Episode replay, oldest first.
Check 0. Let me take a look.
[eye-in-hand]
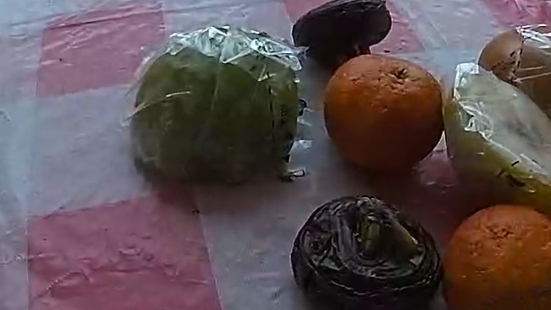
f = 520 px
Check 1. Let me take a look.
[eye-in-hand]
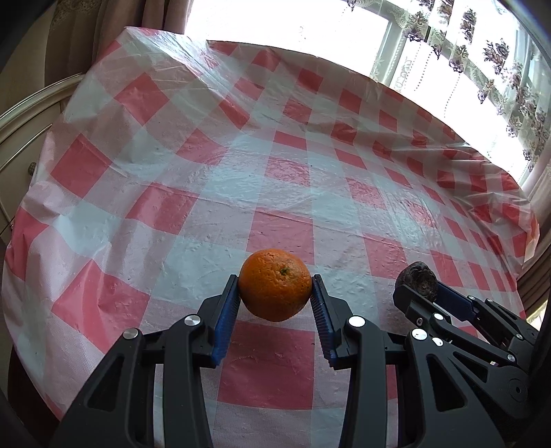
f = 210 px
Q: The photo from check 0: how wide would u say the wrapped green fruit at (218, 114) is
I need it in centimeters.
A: About 5.5 cm.
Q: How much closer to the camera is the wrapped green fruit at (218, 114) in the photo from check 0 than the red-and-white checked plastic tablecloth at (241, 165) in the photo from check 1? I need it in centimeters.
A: 9.9 cm.
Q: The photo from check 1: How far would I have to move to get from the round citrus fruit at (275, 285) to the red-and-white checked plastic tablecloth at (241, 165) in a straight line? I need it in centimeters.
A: About 18.7 cm.
